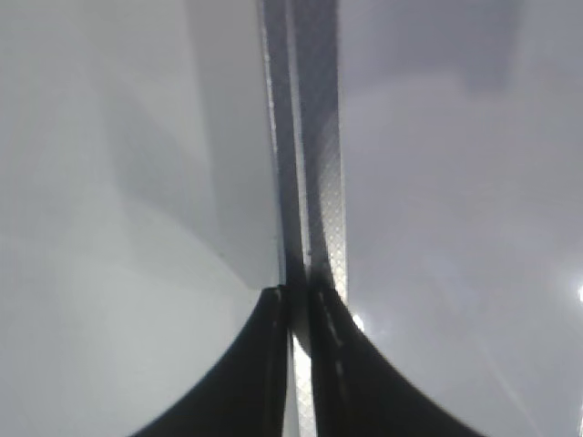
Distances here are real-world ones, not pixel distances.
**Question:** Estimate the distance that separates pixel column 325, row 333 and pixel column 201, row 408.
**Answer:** About 3.4cm.

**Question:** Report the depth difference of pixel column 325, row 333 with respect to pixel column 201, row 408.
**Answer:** About 2.7cm.

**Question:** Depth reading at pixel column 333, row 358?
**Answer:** About 8.4cm.

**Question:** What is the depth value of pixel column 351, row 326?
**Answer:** About 9.6cm.

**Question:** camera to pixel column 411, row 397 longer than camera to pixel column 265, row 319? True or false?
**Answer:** False.

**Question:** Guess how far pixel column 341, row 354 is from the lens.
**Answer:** About 8.5cm.

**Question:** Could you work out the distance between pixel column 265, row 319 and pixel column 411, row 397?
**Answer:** About 3.7cm.

